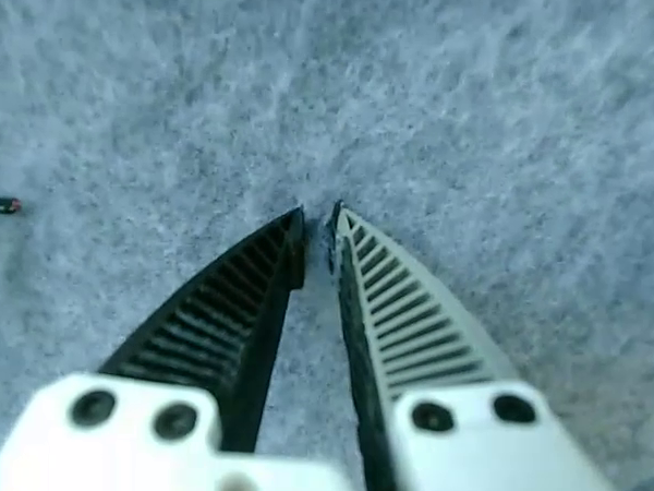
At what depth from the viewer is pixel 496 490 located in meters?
0.064

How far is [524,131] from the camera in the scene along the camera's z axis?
14.0 centimetres

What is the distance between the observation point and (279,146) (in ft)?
0.483

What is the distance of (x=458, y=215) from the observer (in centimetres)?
14.5

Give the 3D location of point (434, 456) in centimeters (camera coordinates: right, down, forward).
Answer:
(1.5, 2.9, 6.8)

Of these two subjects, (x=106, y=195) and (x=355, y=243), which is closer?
(x=355, y=243)

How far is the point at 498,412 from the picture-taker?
0.077m

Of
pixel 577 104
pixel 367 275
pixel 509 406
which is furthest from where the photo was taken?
pixel 577 104

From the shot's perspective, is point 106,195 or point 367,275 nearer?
point 367,275

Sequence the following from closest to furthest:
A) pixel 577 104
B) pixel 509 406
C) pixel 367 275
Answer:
pixel 509 406 < pixel 367 275 < pixel 577 104

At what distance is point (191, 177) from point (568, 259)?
11.4 cm

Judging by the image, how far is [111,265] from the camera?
15.8 centimetres

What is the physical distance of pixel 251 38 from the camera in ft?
0.472

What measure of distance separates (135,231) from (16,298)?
0.046 m

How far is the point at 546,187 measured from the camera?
14.1cm

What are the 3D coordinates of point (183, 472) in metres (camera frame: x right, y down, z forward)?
(-0.018, 0.028, 0.062)

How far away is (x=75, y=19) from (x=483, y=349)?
0.487 ft

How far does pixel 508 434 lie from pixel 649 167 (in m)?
0.102

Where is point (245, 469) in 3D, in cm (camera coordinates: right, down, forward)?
(-1.0, 2.8, 6.2)

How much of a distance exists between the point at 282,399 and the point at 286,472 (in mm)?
95

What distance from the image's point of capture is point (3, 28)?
151 millimetres

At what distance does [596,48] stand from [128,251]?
5.82 inches
